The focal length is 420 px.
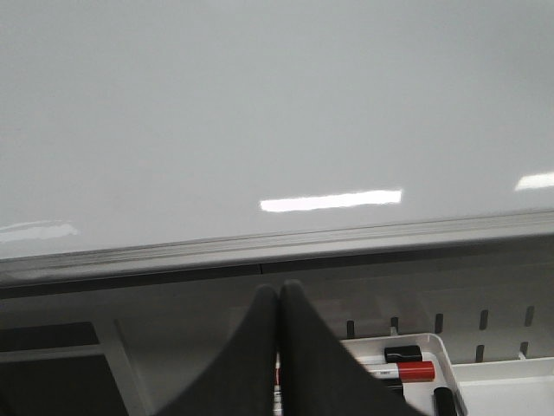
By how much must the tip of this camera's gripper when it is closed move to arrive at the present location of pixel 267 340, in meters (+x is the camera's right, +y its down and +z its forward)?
(-0.003, -0.004, -0.033)

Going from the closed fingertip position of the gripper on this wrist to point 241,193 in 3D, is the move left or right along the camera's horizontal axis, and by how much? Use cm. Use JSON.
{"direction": "left", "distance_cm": 3.0}

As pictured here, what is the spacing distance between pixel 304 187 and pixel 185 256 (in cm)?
10.1

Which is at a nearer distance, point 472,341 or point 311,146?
point 311,146

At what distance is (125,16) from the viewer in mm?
333

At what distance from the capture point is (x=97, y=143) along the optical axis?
327 millimetres

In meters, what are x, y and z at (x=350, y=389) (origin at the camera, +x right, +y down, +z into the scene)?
(0.011, 0.030, 0.067)

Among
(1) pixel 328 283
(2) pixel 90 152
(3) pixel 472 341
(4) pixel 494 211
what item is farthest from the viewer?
(3) pixel 472 341

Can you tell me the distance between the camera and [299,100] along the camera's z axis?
319 mm

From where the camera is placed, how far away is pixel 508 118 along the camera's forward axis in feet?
1.008

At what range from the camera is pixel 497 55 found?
0.311 m

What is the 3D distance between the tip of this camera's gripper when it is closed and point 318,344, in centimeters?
3.6

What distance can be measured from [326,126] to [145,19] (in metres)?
0.164

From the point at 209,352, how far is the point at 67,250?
16.5 centimetres

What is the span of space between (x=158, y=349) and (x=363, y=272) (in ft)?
0.702

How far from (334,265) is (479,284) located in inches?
5.53

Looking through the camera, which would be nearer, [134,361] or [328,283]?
[328,283]

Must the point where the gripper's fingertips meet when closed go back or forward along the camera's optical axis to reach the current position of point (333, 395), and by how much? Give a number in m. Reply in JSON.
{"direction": "back", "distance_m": 0.052}

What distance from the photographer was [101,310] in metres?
0.365

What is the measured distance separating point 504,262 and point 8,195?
0.390 meters

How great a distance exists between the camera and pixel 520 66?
30.9cm

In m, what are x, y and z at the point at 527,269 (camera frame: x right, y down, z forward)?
(0.205, 0.059, 0.355)

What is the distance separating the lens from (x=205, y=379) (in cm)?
7.1

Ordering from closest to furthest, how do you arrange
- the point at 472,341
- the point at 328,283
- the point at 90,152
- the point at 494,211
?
the point at 494,211 → the point at 90,152 → the point at 328,283 → the point at 472,341

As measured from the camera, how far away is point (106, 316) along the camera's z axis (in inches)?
14.66

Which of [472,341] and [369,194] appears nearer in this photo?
[369,194]

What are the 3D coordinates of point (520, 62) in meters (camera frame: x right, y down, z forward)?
(0.174, -0.098, 0.309)
